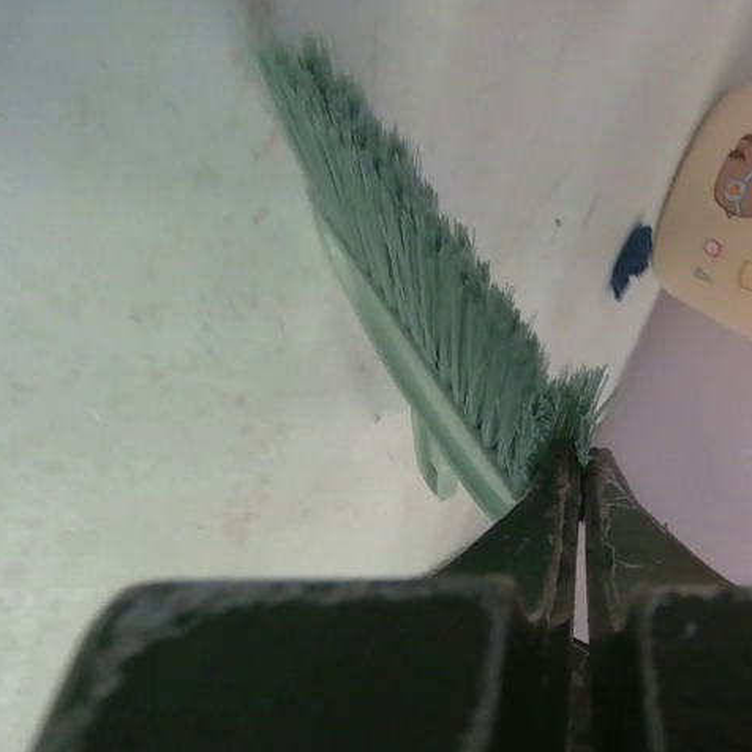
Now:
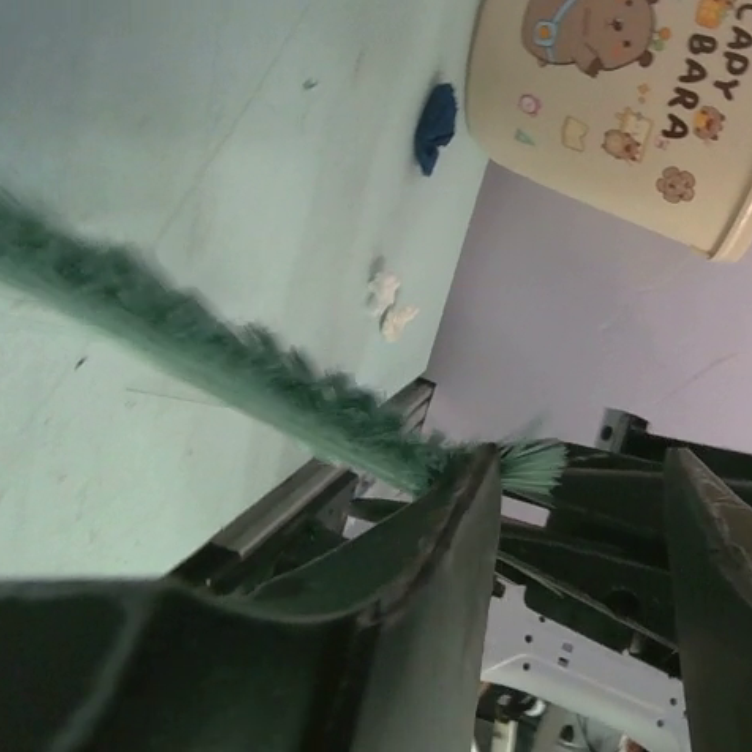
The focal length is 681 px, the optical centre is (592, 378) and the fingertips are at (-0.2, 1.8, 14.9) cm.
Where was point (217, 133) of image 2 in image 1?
[497, 256]
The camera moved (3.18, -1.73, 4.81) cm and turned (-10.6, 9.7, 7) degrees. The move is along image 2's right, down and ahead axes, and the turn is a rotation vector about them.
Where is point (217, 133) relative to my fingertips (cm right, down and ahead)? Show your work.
Match in image 1: (497, 256)
Lens distortion: small
With the camera's turn undone = (497, 256) rotated by (10.6, -9.7, -7) degrees = (343, 133)
Disparity in x = 343 − 217 = 126 px
Pixels from centre = 343 − 592 = -249 px
Depth = (focal length × move right − pixels from centre × move ahead) ÷ disparity = (681 × 3.18 − (-249) × 4.81) ÷ 126 = (2165.58 − (-1197.69)) ÷ 126 = 3363.27 ÷ 126 = 26.7 cm
Right of the camera ≈ -14.9 cm
Down from the camera ≈ -9.7 cm
Offset = (right, down, depth) − fingertips = (-14.9, -9.7, 26.7) − (-0.2, 1.8, 14.9) = (-14.7, -11.5, 11.8) cm
Between the fingers? no
